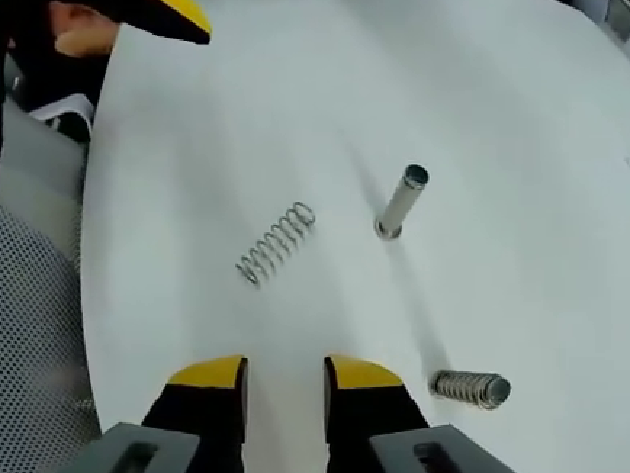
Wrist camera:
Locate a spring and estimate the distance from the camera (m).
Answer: (276, 243), 0.178 m
